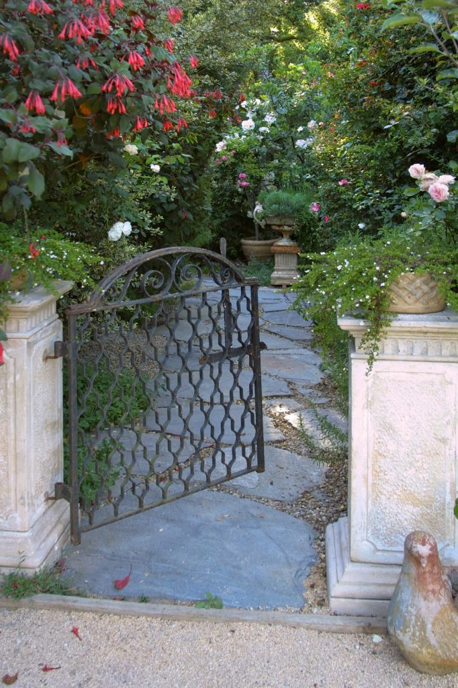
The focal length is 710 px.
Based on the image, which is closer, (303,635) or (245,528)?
(303,635)

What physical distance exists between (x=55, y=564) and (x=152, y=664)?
64 cm

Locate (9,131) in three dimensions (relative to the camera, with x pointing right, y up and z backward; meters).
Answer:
(-0.66, 0.64, -2.15)

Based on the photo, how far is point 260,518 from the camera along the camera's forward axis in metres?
3.01

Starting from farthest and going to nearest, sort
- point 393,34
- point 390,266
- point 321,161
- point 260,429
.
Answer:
point 321,161, point 393,34, point 260,429, point 390,266

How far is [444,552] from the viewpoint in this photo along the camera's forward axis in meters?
2.31

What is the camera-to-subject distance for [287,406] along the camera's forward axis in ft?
14.8

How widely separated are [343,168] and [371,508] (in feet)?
12.9

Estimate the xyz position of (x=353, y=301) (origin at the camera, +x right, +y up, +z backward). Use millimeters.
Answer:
(379, 130, -2174)

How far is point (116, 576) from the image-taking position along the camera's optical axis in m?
2.58

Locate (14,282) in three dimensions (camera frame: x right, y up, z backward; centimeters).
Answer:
(-69, 20, -230)

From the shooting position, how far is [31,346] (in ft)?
7.78

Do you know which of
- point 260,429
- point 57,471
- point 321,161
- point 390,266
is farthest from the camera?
point 321,161

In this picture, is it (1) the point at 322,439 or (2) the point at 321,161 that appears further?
(2) the point at 321,161

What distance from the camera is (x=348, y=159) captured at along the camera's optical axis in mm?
5508

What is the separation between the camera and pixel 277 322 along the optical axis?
22.8ft

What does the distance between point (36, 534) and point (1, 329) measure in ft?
2.55

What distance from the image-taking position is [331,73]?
16.1 ft

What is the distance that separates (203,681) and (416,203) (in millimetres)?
1787

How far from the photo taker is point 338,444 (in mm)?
3426

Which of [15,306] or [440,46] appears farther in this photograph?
[440,46]

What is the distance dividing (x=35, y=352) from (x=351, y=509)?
117 centimetres

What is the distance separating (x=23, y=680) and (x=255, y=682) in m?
0.67
